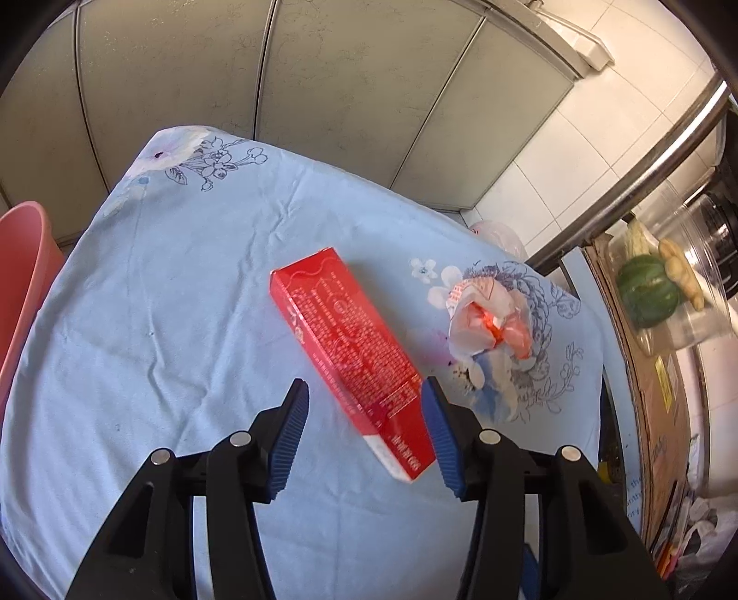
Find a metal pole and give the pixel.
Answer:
[646,161]

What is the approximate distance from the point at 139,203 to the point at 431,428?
0.238 meters

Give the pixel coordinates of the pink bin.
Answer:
[23, 276]

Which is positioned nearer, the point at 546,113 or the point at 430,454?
the point at 430,454

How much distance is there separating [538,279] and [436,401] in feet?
0.660

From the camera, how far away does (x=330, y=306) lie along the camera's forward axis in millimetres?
150

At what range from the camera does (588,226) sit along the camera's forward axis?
0.891ft

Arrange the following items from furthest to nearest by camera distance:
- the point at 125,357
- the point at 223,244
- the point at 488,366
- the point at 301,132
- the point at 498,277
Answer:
the point at 301,132 > the point at 498,277 > the point at 488,366 > the point at 223,244 > the point at 125,357

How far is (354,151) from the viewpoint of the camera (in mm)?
620

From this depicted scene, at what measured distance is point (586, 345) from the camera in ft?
0.782

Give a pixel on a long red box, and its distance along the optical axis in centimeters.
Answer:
(350, 341), 14.7 centimeters

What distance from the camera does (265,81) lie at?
1.252 feet

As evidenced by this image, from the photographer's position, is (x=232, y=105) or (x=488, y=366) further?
(x=232, y=105)

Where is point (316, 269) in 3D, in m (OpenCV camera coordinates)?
(-0.028, -0.025, 0.156)

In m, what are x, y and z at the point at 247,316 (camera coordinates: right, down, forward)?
(-0.071, 0.002, 0.158)

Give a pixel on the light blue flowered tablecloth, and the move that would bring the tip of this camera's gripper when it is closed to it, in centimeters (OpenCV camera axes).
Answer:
(184, 300), offset (-11.1, -4.3, 1.7)

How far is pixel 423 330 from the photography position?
193 mm

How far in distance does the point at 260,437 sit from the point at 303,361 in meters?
0.082

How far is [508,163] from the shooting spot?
754mm

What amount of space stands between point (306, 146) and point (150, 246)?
540 millimetres

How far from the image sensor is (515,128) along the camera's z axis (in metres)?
0.607
